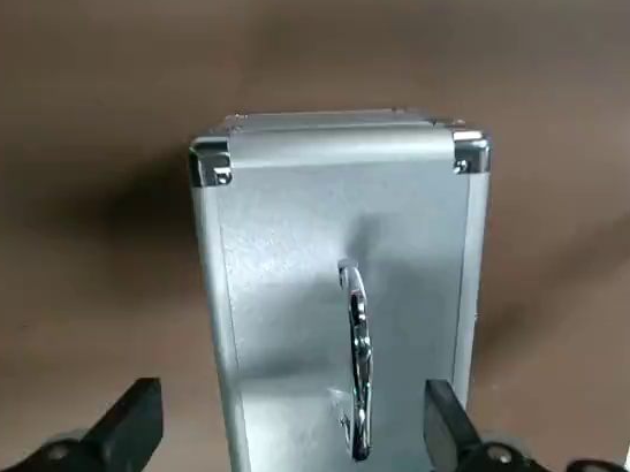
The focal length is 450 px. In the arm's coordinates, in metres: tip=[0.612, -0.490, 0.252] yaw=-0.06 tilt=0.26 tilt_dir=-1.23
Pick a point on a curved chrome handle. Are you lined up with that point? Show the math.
Curved chrome handle: at (359, 424)
Spot straight below the gripper: (289, 276)
Gap right in the picture ≈ 0.032 m
Gap up in the picture ≈ -0.071 m
Picture right, in the arm's axes = (cos(yaw), sin(yaw)) = (cos(-0.06), sin(-0.06)) = (0.998, -0.060)
Picture up, in the arm's axes = (-sin(yaw), cos(yaw)) = (0.060, 0.998)
Move = gap right × picture right + gap up × picture up = 0.032 × (0.998, -0.060) + (-0.071) × (0.060, 0.998) = (0.028, -0.073) m
Target = tip + move = (0.612, -0.490) + (0.028, -0.073) = (0.640, -0.563) m
Length of the move = √(0.028² + (-0.073)²) = 0.078 m
Lined up (within 0.02 m)? 0.078 ≥ 0.02, so no
